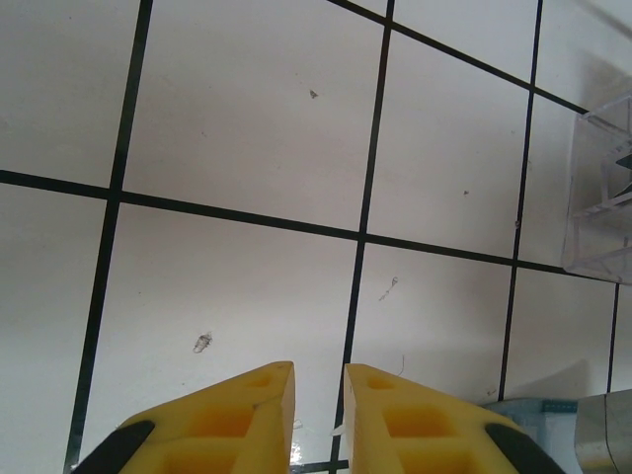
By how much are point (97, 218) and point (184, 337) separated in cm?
5.1

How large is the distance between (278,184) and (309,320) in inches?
2.28

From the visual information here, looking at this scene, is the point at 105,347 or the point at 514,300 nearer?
the point at 105,347

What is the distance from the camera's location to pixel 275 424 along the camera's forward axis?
0.208ft

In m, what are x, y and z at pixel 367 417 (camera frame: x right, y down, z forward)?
(0.009, 0.030, 0.065)

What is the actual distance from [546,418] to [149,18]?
0.867ft

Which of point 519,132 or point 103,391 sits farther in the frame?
point 519,132

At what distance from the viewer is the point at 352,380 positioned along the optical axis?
0.079 meters

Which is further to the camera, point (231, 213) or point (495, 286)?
point (495, 286)

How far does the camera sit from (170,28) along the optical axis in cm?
14.1

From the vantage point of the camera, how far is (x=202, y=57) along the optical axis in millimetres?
145

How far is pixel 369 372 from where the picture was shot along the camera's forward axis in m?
0.084

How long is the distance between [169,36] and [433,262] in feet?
0.487

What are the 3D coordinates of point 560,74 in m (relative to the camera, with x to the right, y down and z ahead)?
(0.148, -0.099, 0.232)

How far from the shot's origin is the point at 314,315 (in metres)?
0.165

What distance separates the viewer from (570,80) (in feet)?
0.771

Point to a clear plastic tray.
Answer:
(600,202)

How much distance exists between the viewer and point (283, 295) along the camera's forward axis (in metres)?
0.159
